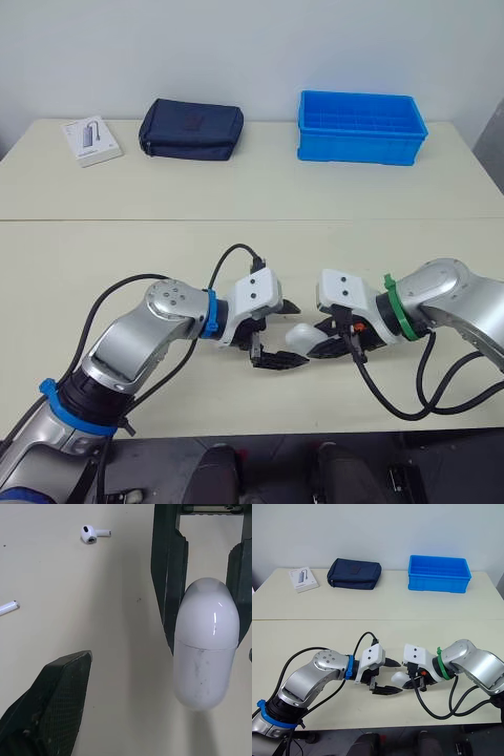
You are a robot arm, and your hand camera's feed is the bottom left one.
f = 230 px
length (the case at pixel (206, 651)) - 5.2 centimetres
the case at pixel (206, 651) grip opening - 2.2 centimetres
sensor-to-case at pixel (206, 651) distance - 7.7 centimetres
